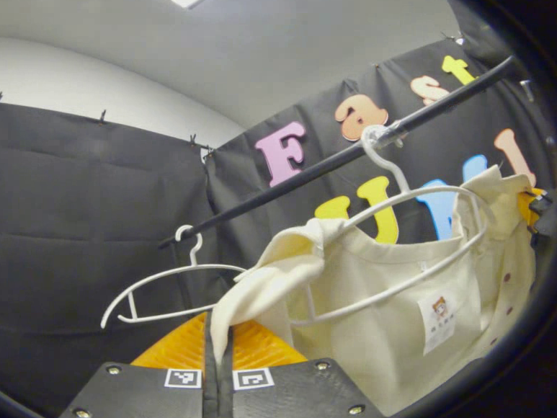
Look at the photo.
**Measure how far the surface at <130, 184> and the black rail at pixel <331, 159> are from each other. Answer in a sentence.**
The straight-line distance between the surface at <130, 184> and the black rail at pixel <331, 159> is 93.0 cm.

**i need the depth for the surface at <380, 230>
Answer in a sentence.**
The distance between the lens and the surface at <380, 230> is 77.1 cm.

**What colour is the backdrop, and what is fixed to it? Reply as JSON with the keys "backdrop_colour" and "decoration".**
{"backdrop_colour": "black", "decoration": "colourful letters"}

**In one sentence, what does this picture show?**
A gripper is close to a cream garment on a white hanger, which hangs from a dark rail beside an empty hanger.

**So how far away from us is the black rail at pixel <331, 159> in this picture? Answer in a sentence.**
The black rail at pixel <331, 159> is at a depth of 28.1 cm.

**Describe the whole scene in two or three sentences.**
Two white hangers hang from a dark rail, one of them empty and the other holding a cream-coloured garment. Behind them is a black backdrop with colourful letters on it. A gripper with orange fingers and black-and-white square markers reaches in from the bottom, close to the garment.

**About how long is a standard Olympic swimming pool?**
A standard Olympic swimming pool is 50 metres long.

